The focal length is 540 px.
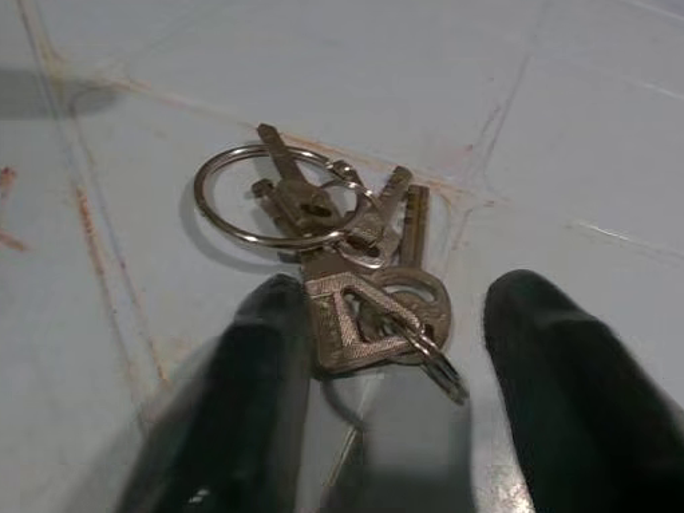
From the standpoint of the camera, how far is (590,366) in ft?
0.22

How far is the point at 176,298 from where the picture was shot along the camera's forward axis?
113 mm

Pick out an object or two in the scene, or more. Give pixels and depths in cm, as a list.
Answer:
- keys (335, 264): 12.4 cm

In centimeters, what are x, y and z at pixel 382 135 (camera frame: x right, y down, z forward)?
(1.2, -3.5, 15.9)

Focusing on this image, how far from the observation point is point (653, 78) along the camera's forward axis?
0.22 m

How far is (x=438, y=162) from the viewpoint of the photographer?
0.16m

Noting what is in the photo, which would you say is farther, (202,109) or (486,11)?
(486,11)

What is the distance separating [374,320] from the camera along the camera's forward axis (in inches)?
4.67

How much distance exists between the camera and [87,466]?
0.297 feet

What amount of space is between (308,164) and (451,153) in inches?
1.72

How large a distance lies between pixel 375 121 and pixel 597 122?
0.08 meters

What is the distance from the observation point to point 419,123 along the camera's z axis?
16.7 cm

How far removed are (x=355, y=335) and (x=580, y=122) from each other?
12.3 cm

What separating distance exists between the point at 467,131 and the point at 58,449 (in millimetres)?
136

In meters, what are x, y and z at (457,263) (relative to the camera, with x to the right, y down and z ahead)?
(0.029, 0.002, 0.135)

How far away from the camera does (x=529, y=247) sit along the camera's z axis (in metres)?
0.14

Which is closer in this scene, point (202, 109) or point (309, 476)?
point (309, 476)

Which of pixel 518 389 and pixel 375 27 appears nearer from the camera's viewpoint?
pixel 518 389
